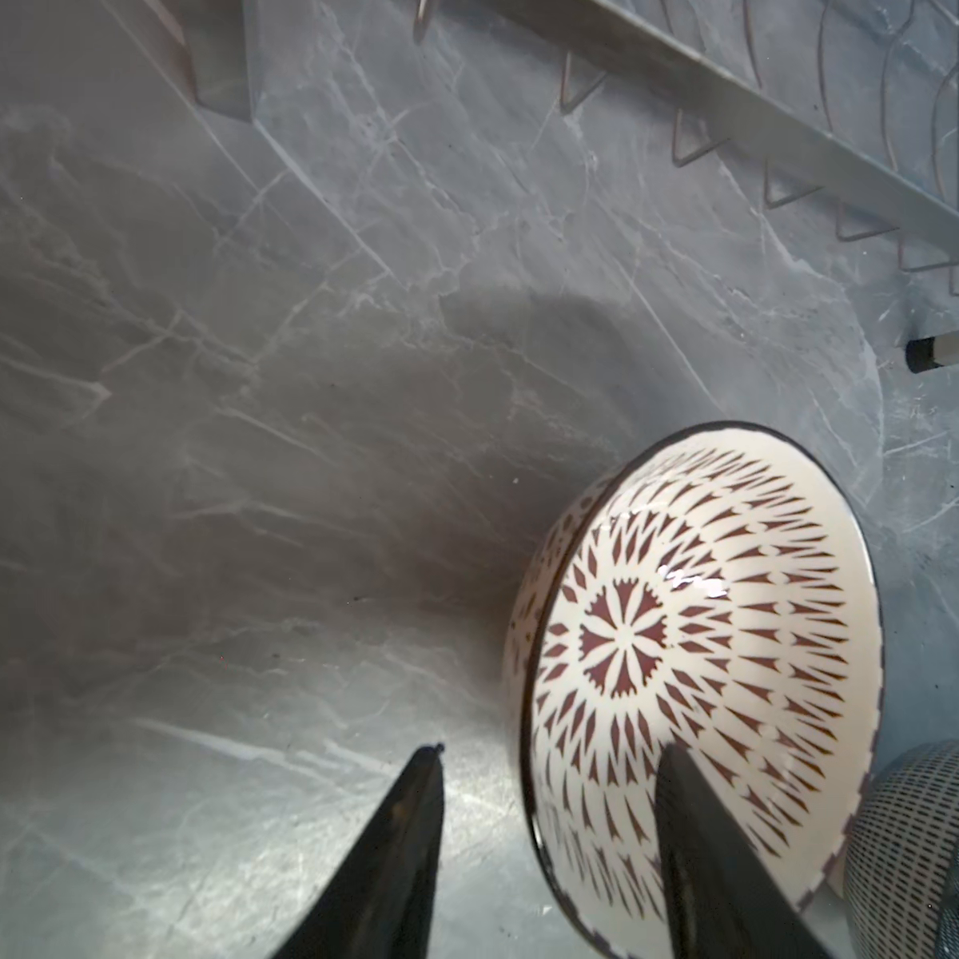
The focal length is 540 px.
Query: Is the white lattice-patterned bowl located at (701, 614) beyond where the jaws end up after a 10cm advance along their pointing direction?
Result: no
Query: Looking at the gripper, is the white lattice-patterned bowl located at (701, 614) off to its left or its right? Reply in plain English.
Result: Pretty sure it's right.
